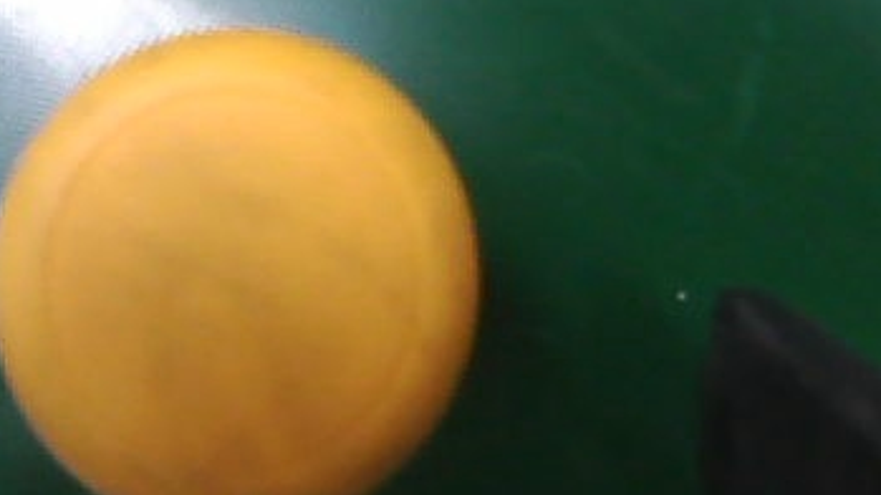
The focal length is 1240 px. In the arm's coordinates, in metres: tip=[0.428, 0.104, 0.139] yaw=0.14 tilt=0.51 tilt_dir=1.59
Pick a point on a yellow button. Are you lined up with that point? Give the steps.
Yellow button: at (233, 248)
Spot straight below the gripper: (304, 408)
Offset right in the picture ≈ -0.006 m
Offset up in the picture ≈ 0.015 m
Picture right, in the arm's axes = (cos(yaw), sin(yaw)) = (cos(0.14), sin(0.14)) = (0.990, 0.140)
Picture up, in the arm's axes = (-sin(yaw), cos(yaw)) = (-0.140, 0.990)
Move = offset right × picture right + offset up × picture up = -0.006 × (0.990, 0.140) + 0.015 × (-0.140, 0.990) = (-0.008, 0.014) m
Target = tip + move = (0.428, 0.104) + (-0.008, 0.014) = (0.420, 0.118) m
Length of the move = √((-0.008)² + 0.014²) = 0.016 m
Lined up (within 0.02 m)? 0.016 < 0.02, so yes
